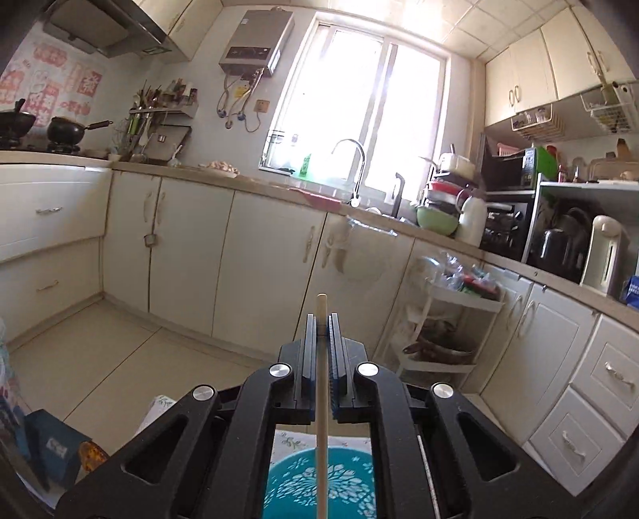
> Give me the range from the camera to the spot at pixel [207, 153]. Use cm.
133
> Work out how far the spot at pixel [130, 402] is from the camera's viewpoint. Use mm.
558
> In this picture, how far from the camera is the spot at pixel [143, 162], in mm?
1113
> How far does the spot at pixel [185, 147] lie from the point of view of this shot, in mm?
1304
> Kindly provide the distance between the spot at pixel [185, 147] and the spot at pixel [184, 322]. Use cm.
109
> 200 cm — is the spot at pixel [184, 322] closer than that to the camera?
yes
